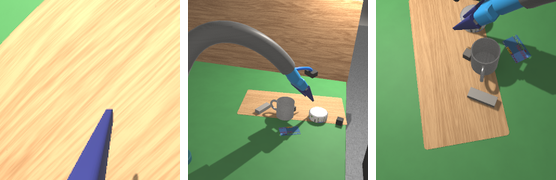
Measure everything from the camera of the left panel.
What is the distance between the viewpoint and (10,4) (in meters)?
0.235

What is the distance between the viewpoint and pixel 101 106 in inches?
7.64

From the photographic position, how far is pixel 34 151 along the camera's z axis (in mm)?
204

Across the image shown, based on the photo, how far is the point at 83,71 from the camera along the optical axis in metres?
0.203

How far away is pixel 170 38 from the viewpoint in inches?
7.38

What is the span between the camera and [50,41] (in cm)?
21.5
